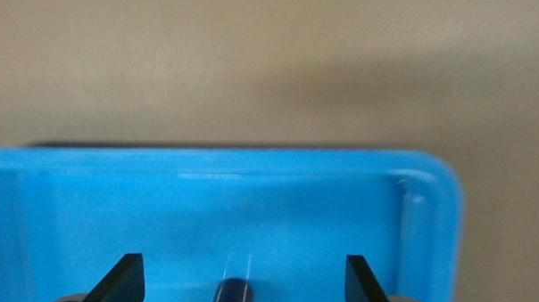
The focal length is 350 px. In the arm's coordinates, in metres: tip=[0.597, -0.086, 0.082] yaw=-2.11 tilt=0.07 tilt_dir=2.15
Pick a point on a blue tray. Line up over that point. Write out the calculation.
Blue tray: at (272, 217)
Where the gripper would land: (255, 212)
Gap right in the picture ≈ 0.012 m
Gap up in the picture ≈ -0.004 m
Picture right, in the arm's axes = (cos(yaw), sin(yaw)) = (cos(-2.11), sin(-2.11)) = (-0.513, -0.858)
Picture up, in the arm's axes = (-sin(yaw), cos(yaw)) = (0.858, -0.513)
Move = gap right × picture right + gap up × picture up = 0.012 × (-0.513, -0.858) + (-0.004) × (0.858, -0.513) = (-0.010, -0.008) m
Target = tip + move = (0.597, -0.086) + (-0.010, -0.008) = (0.587, -0.094) m
Distance to move = √((-0.010)² + (-0.008)²) = 0.013 m
Already lined up (within 0.02 m)? 0.013 < 0.02, so yes
